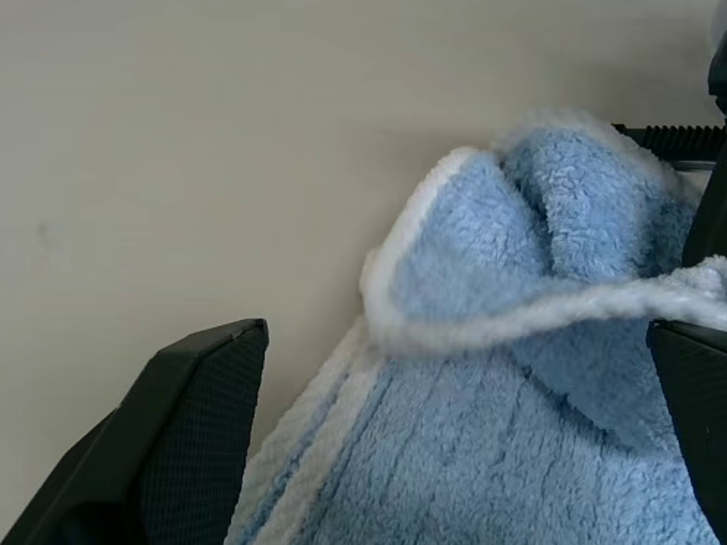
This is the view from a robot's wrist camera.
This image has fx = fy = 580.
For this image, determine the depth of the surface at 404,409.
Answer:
I'd say 0.139 meters.
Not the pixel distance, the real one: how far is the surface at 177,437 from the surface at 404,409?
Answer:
roughly 0.079 meters
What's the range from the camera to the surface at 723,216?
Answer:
Maybe 0.132 meters.
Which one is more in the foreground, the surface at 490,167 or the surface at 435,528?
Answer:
Closer: the surface at 435,528
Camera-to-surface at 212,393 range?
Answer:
0.079 meters from the camera.
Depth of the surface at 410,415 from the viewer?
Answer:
Roughly 0.137 meters.
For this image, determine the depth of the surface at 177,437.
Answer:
The depth is 0.068 meters.
